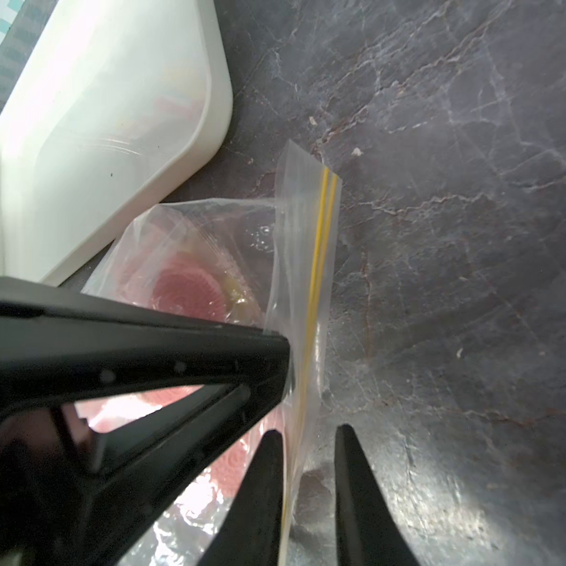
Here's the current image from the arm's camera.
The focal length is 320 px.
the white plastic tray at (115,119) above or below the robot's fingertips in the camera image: above
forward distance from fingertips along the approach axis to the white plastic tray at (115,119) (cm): 22.4
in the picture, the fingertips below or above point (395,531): above
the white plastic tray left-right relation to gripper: left
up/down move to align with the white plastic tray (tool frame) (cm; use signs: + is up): 7.7
